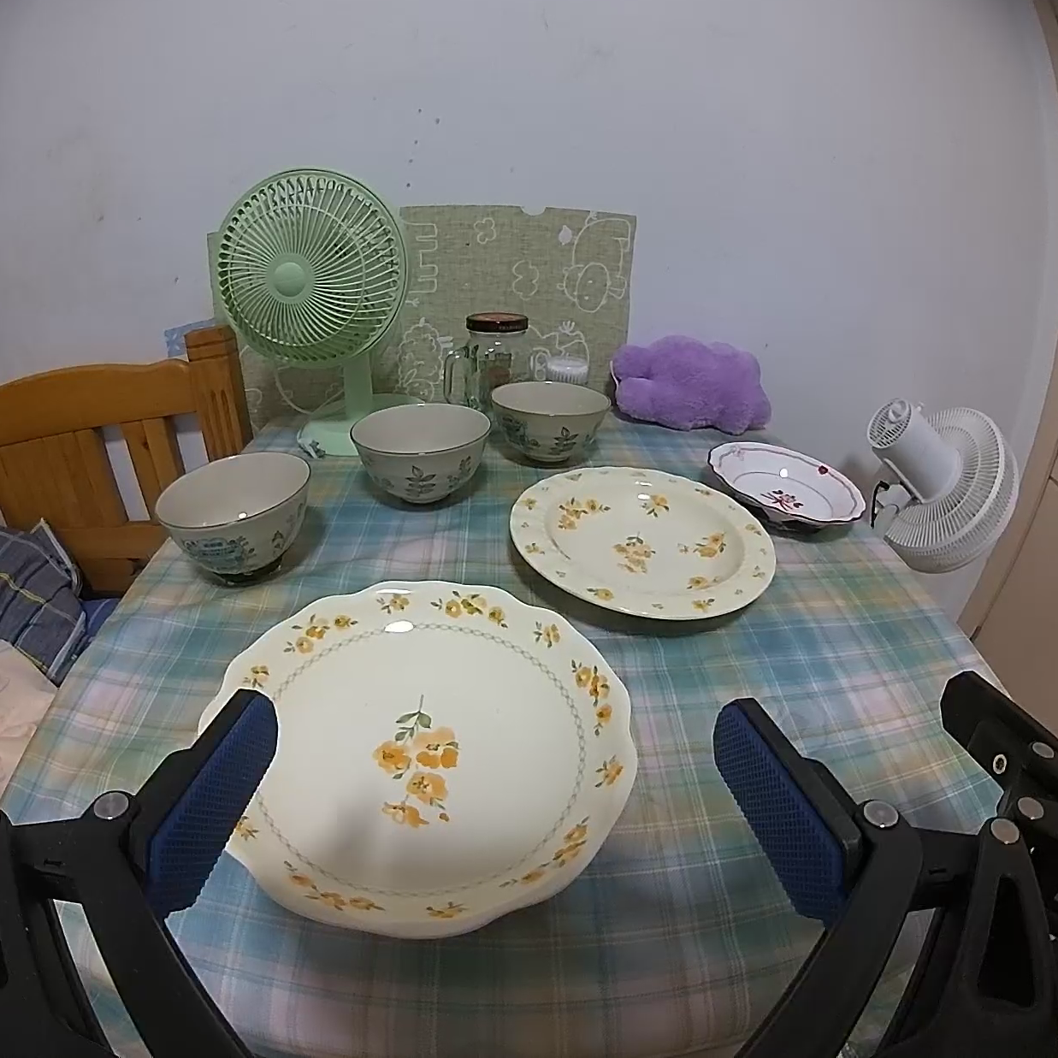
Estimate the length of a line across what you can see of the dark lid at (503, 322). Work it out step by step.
Actual span ≈ 6.9 cm
Endpoints: (466, 322), (528, 322)
Span in pixels = 528 - 466 = 62 px
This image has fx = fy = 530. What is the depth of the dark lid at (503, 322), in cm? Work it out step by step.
Depth = focal length × actual span / span in pixels = 530 × 6.9 / 62 = 59.0 cm
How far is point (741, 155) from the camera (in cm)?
51.9
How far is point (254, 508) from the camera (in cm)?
40.3
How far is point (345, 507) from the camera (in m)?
0.472
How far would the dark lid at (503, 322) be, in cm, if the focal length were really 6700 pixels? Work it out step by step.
Depth = focal length × actual span / span in pixels = 6700 × 6.9 / 62 = 745.6 cm
